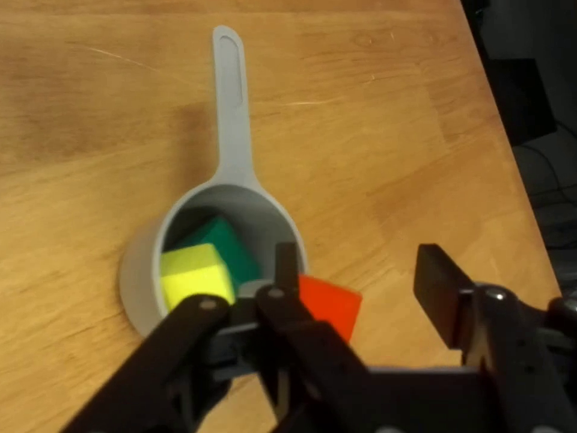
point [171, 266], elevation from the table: 0.046m
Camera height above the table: 0.230m
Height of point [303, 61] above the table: 0.000m
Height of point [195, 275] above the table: 0.053m
